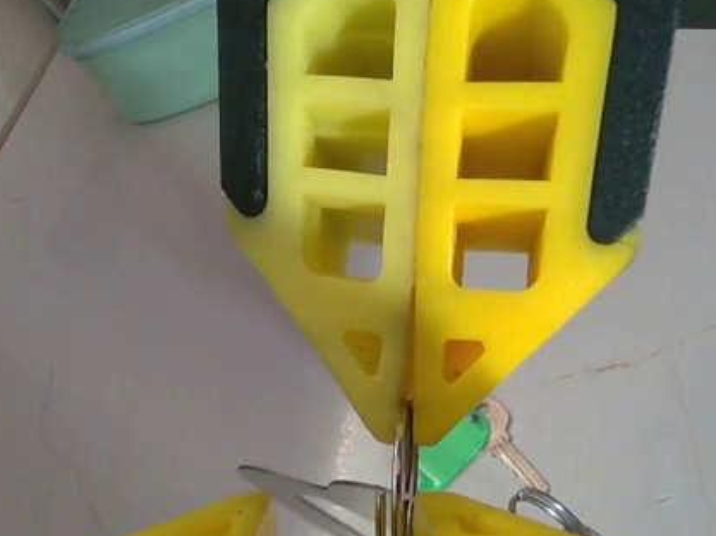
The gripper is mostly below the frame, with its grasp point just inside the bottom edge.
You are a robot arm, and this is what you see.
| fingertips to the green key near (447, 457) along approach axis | 16.9 cm |
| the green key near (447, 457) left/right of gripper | right |
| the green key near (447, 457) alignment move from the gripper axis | right: 4.9 cm, then down: 13.3 cm |
